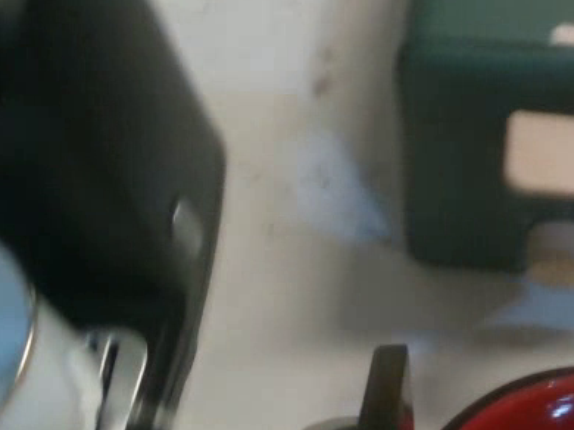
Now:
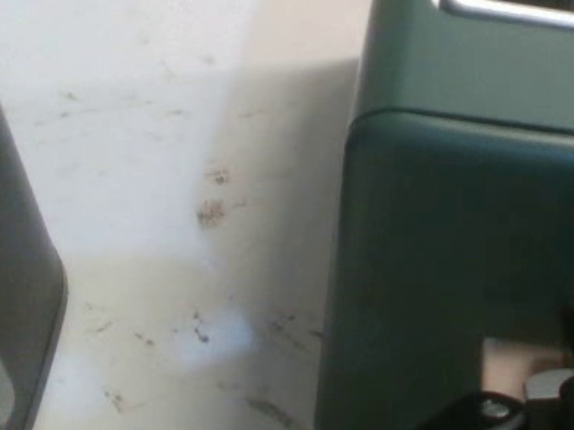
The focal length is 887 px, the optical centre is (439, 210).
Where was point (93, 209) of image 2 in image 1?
[236, 90]
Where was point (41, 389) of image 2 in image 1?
[218, 225]
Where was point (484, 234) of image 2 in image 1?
[496, 116]
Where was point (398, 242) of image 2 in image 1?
[439, 123]
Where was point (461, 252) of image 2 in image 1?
[483, 127]
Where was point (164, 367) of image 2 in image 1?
[299, 206]
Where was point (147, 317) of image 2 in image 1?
[284, 170]
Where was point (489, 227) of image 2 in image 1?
[498, 111]
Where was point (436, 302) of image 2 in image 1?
[473, 160]
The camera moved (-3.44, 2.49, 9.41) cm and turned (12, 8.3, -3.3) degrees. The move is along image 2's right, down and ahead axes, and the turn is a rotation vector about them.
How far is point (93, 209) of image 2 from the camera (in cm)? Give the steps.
Match in image 1: (236, 90)
Lens distortion: small
Corrected for the turn = (236, 90) rotated by (-12, -8.3, 3.3) degrees = (99, 260)
Shift in y = 260 - 209 = 51 px
Pixels from centre = 260 - 210 = 50 px
Depth = (focal length · move down - pixels from centre · move ahead) / shift = (887 · 2.49 - 50 · 9.41) / 51 = (2208.63 - 470.5) / 51 = 1738.13 / 51 = 34.1 cm
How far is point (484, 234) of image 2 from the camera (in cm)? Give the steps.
Match in image 1: (496, 116)
Lens distortion: small
Corrected for the turn = (496, 116) rotated by (-12, -8.3, 3.3) degrees = (367, 302)
Shift in x = 367 - 484 = -117 px
Pixels from centre = 367 - 439 = -72 px
Depth = (focal length · move right - pixels from centre · move ahead) / shift = (887 · (-3.44) - (-72) · 9.41) / (-117) = (-3051.28 - (-677.52)) / (-117) = -2373.76 / (-117) = 20.3 cm
